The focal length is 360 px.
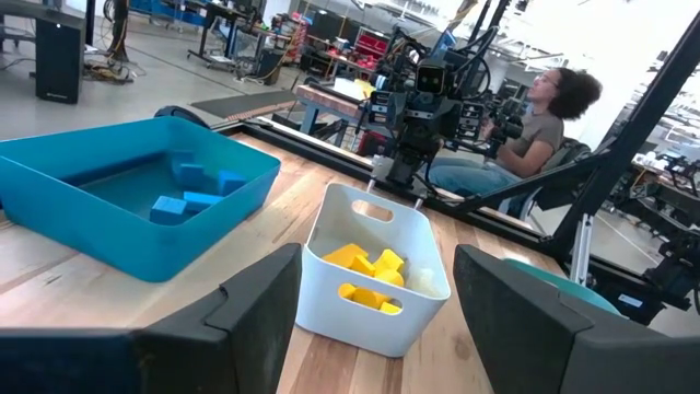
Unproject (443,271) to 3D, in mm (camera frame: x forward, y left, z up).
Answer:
(345, -89, -70)

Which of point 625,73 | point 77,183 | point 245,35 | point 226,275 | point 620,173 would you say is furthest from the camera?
point 245,35

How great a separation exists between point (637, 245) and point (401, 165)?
3459 mm

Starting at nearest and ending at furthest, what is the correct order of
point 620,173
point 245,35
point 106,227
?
point 106,227 → point 620,173 → point 245,35

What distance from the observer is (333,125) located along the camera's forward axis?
2.390 meters

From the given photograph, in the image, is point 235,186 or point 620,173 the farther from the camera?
point 620,173

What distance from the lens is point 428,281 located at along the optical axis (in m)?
0.379

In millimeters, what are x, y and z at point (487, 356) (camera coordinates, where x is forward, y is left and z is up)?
(87, -33, -38)

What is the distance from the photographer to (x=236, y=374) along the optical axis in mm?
60

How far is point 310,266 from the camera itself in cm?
29.8

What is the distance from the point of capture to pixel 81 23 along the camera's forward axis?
2.567 m

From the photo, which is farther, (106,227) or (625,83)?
(625,83)

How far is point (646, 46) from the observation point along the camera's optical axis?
3.203m

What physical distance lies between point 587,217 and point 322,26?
12.999 feet

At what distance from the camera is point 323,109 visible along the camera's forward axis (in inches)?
68.01

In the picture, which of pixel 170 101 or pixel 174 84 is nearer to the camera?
pixel 170 101

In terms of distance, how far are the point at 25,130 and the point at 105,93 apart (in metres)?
1.051

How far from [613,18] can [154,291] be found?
4.268 meters

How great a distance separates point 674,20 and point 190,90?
15.211 ft

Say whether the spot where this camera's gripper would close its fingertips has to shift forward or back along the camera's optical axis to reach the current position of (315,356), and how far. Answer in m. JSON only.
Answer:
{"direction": "forward", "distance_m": 0.194}

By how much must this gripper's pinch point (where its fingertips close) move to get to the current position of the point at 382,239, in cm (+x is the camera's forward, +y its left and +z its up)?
(37.7, -3.1, -3.4)

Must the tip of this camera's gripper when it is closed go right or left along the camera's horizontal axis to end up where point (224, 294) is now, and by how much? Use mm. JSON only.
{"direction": "left", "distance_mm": 36}

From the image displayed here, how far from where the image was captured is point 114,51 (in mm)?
3591

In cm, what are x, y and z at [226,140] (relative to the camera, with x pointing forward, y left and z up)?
(50.2, 17.8, 8.5)

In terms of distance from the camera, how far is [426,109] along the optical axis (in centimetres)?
59.3

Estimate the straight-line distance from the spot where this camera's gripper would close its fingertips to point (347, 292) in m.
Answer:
0.222

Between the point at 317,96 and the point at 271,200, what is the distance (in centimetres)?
127.6
